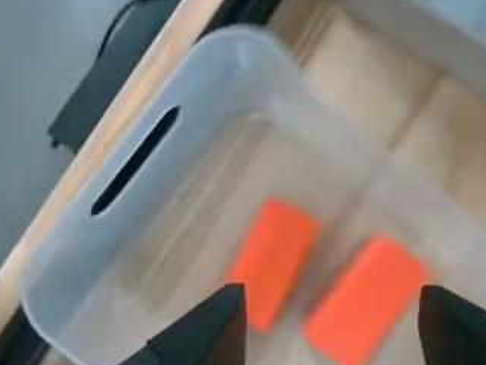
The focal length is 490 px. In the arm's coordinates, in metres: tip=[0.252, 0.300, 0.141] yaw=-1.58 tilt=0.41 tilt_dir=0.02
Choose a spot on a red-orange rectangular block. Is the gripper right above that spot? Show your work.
Red-orange rectangular block: at (275, 248)
Spot straight below the gripper: (325, 278)
Gap right in the picture ≈ -0.024 m
Gap up in the picture ≈ 0.016 m
Picture right, in the arm's axes = (cos(yaw), sin(yaw)) = (cos(-1.58), sin(-1.58)) = (-0.009, -1.000)
Picture up, in the arm's axes = (-sin(yaw), cos(yaw)) = (1.000, -0.009)
Move = gap right * picture right + gap up * picture up = -0.024 * (-0.009, -1.000) + 0.016 * (1.000, -0.009) = (0.016, 0.024) m
Goal = tip + move = (0.252, 0.300) + (0.016, 0.024) = (0.268, 0.324) m
Distance to move = sqrt(0.016^2 + 0.024^2) = 0.029 m
Lined up (within 0.02 m)? 0.029 >= 0.02, so no
